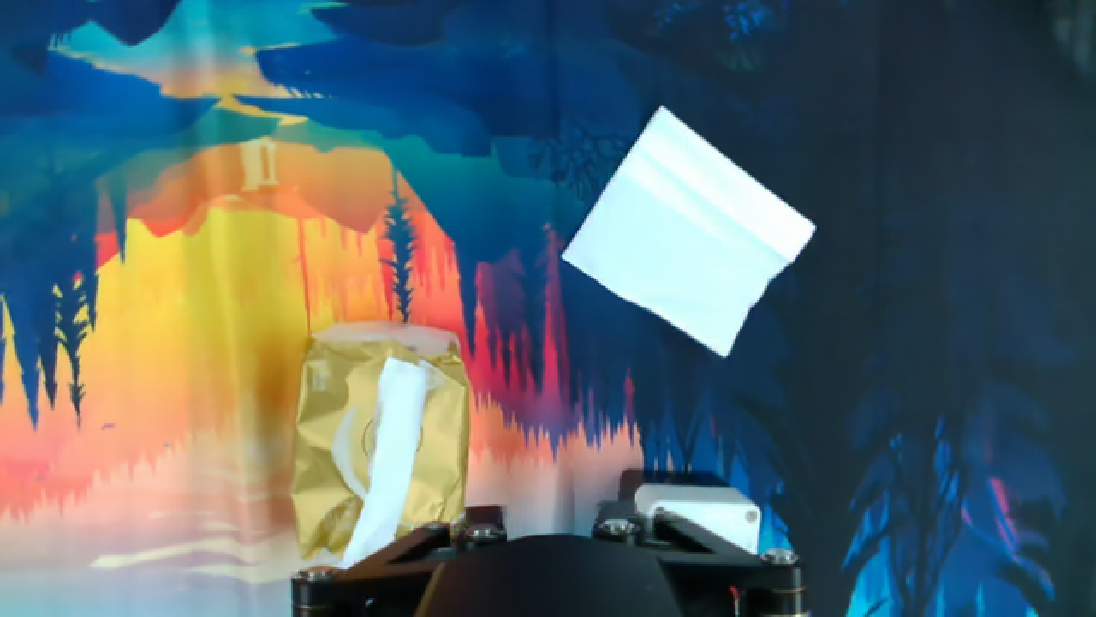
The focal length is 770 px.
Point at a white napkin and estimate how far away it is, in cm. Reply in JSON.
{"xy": [687, 240], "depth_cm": 51.6}
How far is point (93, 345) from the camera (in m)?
0.458
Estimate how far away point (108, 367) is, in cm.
46.1
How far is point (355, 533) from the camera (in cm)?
44.2
